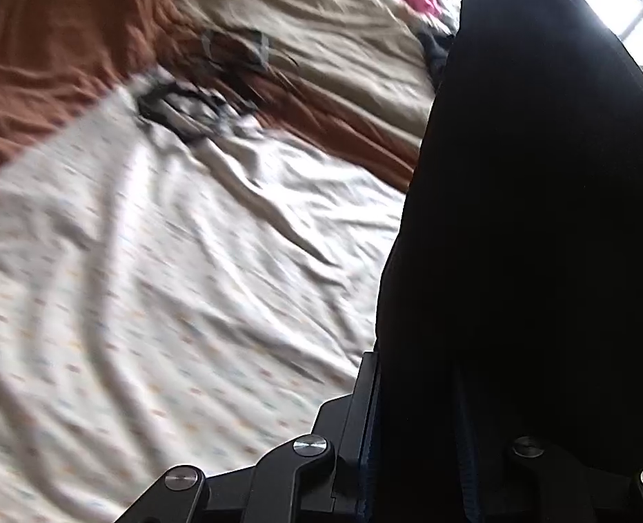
### Say the depth of the beige quilt located at (309, 30). (in m) Just the number.
1.025

### I want to know how far the flowered sheet located at (102, 293) is from the camera. (in m) Just the number.
0.379

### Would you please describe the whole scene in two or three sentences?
Rumpled fabrics are spread across the view, including a white cloth with small colourful specks, a reddish-brown cloth and a beige one. A tangle of dark, cord-like material lies near the top of the white cloth. A large black shape fills much of the right side, with black mechanical linkages and metal fasteners along the bottom.

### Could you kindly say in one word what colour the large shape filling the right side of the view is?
Black

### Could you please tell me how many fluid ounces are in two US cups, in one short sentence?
There are 16 US fluid ounces in two US cups.

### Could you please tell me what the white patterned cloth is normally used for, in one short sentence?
A cloth like this is normally used as bedding, to cover a bed or a person lying on it.

